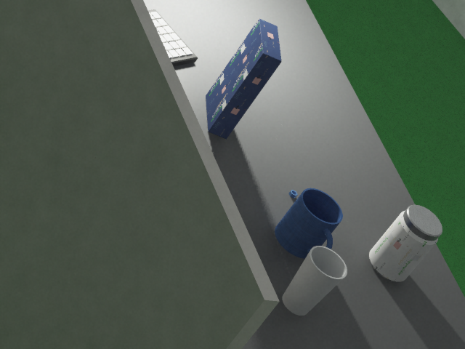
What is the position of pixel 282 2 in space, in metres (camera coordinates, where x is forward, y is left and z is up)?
(3.557, -0.101, 0.345)

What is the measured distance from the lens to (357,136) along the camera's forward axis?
131.49 inches

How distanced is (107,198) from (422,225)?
99.0 centimetres

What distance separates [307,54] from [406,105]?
1.75m

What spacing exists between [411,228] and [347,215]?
0.17 metres

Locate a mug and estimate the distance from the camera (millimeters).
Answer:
[309,222], 2921 millimeters

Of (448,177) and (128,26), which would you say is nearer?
(128,26)

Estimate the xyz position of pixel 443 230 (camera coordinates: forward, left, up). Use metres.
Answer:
(4.795, -0.572, -0.151)

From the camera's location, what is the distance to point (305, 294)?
9.245 feet

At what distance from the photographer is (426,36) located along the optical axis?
5552mm

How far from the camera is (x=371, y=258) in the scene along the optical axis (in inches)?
120.24

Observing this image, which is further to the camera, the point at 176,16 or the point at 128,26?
the point at 176,16

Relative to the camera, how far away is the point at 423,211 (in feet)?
9.93

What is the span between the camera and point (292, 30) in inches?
137.62

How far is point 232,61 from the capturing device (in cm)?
310.3

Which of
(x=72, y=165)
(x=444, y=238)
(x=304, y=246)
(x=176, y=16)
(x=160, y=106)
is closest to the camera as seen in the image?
(x=160, y=106)

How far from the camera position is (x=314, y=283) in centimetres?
279.9

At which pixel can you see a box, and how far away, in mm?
(243, 78), 3027 mm

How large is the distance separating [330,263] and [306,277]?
0.06 meters
